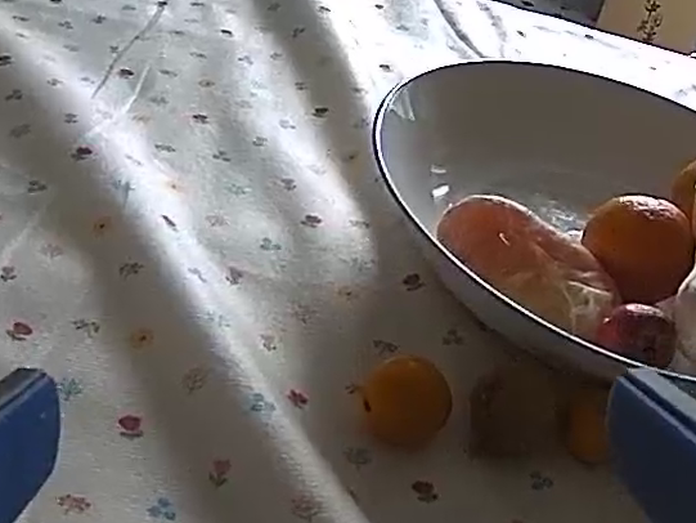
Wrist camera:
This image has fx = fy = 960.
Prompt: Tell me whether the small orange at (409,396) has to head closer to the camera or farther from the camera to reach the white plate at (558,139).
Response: farther

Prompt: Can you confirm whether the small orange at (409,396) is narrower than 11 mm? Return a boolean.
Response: false

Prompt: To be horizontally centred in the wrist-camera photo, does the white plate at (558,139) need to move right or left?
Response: left

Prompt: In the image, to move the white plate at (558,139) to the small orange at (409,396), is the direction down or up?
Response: down

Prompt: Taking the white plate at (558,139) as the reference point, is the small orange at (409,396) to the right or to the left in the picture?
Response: left

